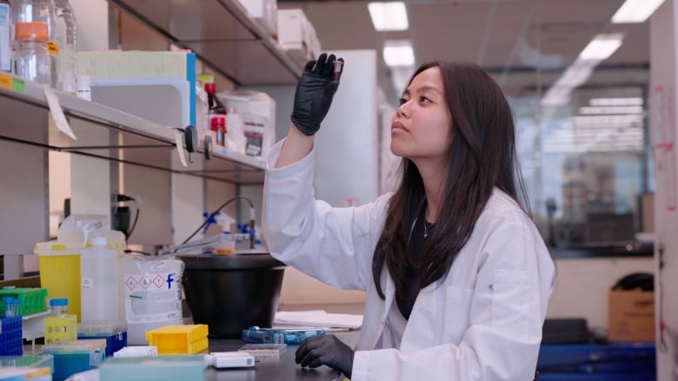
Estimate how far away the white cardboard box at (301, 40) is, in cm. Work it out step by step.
Opposite edges: (281, 8), (308, 60)
True size ~ 24.0 cm
Apparent size = sqrt((308 - 281)**2 + (60 - 8)**2) = 59 px
Focal length ~ 770 px
Distance from the camera = focal length * true size / apparent size = 770 * 24.0 / 59 = 313.2 cm
